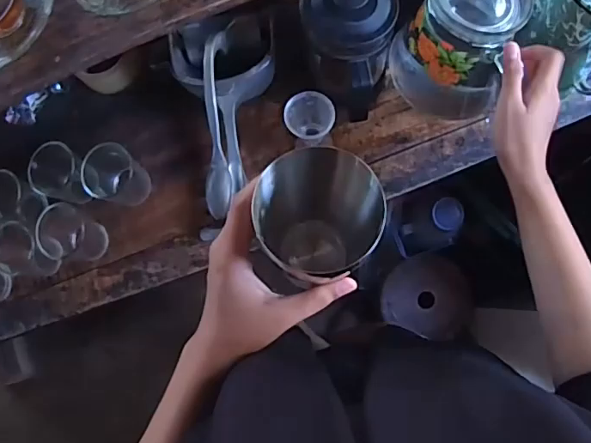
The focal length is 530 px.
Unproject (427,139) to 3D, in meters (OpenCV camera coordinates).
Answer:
(0.152, -0.093, 0.589)

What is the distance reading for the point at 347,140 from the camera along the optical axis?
593mm

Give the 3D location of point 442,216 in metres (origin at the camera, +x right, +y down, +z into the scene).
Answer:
(0.304, -0.008, 1.065)

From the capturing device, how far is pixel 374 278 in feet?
4.002

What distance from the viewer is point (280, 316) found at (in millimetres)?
370

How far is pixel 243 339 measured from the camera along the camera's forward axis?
375 mm

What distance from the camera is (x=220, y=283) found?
36.8 centimetres

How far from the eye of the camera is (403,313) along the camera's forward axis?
1247mm

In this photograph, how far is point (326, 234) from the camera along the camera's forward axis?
46.5 centimetres

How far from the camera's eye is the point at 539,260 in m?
0.421

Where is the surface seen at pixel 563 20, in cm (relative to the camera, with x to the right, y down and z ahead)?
(26.4, -19.3, 44.3)

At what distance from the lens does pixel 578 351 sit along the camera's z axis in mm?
386
